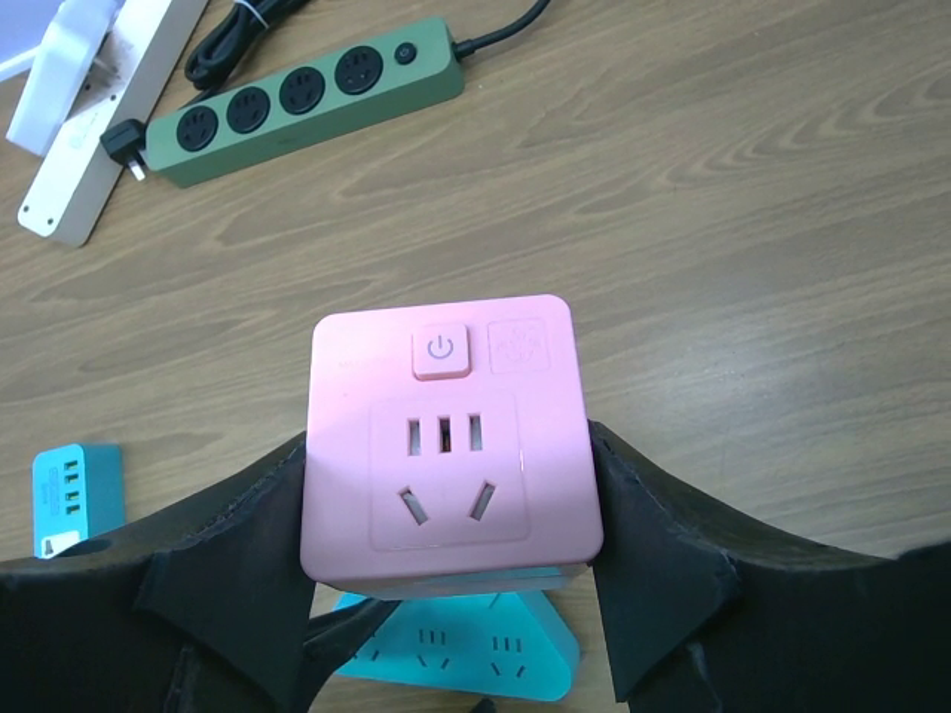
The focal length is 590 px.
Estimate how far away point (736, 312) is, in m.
0.338
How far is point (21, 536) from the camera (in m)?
0.453
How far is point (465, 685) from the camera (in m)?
0.315
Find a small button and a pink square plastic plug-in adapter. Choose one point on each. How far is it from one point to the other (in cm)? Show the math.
Small button: at (440, 348), depth ≈ 12.5 cm
Pink square plastic plug-in adapter: at (450, 474), depth ≈ 11.8 cm
Difference across the image ≈ 2.6 cm
Depth difference = 12.5 - 11.8 = 0.7 cm
Total distance = sqrt(difference across the image^2 + depth difference^2) = sqrt(2.6^2 + 0.7^2) = 2.7 cm
